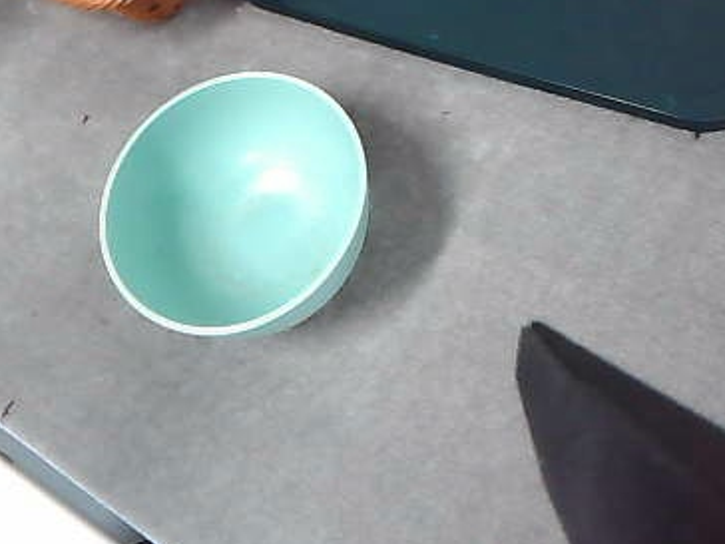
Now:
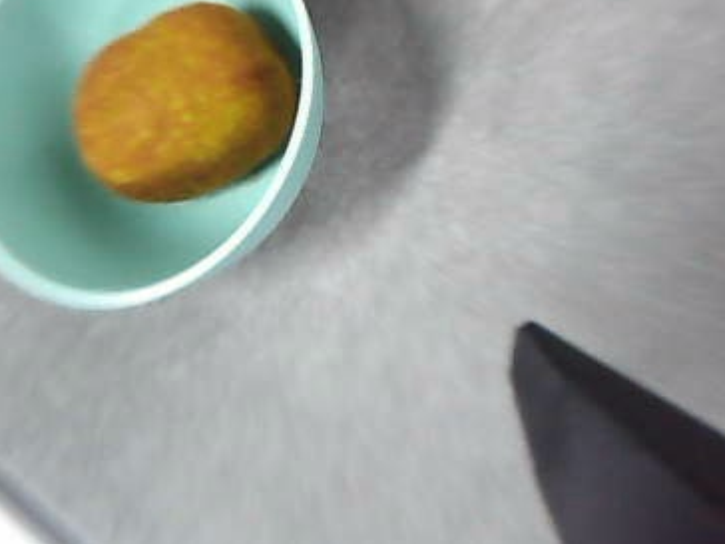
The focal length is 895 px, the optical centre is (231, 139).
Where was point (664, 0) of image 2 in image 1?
[593, 152]
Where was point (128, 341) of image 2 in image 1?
[212, 397]
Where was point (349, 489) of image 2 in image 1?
[387, 495]
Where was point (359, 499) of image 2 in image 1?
[395, 502]
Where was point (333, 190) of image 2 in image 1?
[370, 281]
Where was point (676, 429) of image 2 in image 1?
on the gripper
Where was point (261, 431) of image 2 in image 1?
[319, 457]
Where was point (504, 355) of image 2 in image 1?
[499, 390]
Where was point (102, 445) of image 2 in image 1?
[190, 477]
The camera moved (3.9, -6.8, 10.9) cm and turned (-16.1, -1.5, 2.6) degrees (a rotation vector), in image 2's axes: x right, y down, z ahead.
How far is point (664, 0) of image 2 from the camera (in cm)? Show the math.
In image 1: (593, 152)
Lens distortion: small
Without the rotation = (593, 152) rotated by (16.1, 1.5, -2.6) degrees = (630, -125)
Shift in y = -125 - 0 = -125 px
Pixels from centre = -125 - 139 = -264 px
Depth = (focal length * move down - pixels from centre * move ahead) / shift = (895 * (-6.8) - (-264) * 10.9) / (-125) = (-6086 - (-2877.6)) / (-125) = -3208.4 / (-125) = 25.7 cm
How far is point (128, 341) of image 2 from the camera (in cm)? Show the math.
In image 1: (212, 397)
Lens distortion: small
Without the rotation = (212, 397) rotated by (16.1, 1.5, -2.6) degrees = (242, 139)
Shift in y = 139 - 341 = -202 px
Pixels from centre = 139 - 139 = 0 px
Depth = (focal length * move down - pixels from centre * move ahead) / shift = (895 * (-6.8) - 0 * 10.9) / (-202) = (-6086 - 0) / (-202) = -6086 / (-202) = 30.1 cm
